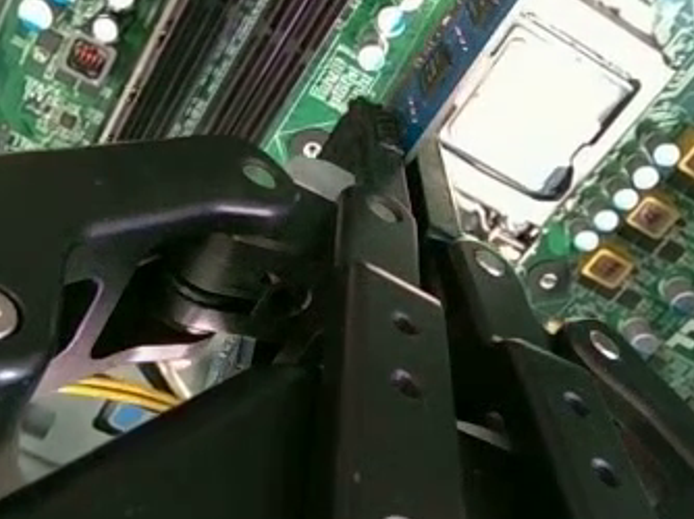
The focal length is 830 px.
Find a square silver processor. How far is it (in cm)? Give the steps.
Pixel: (570, 77)
Opposite edges: (480, 209), (612, 15)
Span in pixels = sqrt((612 - 480)^2 + (209 - 15)^2) = 235 px
Actual span: about 5.6 cm
Depth = focal length * actual span / span in pixels = 830 * 5.6 / 235 = 19.8 cm
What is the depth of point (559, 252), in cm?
22.2
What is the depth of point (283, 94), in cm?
19.9
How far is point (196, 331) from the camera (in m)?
0.114
